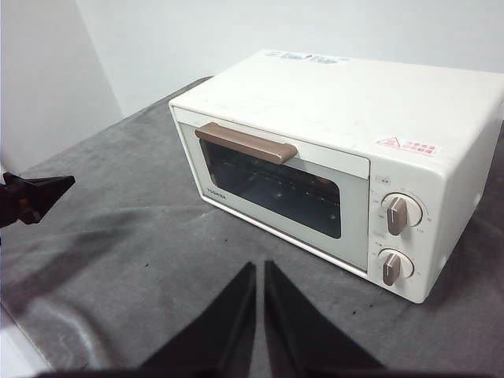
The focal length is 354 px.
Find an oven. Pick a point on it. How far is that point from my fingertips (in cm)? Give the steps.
Where the fingertips would meet: pixel (260, 273), depth ≈ 12.3 cm
Oven: pixel (331, 157), depth ≈ 35.0 cm
Forward = object depth - fingertip depth = 35.0 - 12.3 = 22.7 cm
Right of the fingertips ≈ 7.1 cm
Down from the fingertips ≈ -5.9 cm
Straight-line distance = √(forward² + right² + down²) = √(22.7² + 7.1² + (-5.9)²) = 24.5 cm
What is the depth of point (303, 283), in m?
0.460
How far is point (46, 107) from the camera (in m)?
1.320
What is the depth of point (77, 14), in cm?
126.7
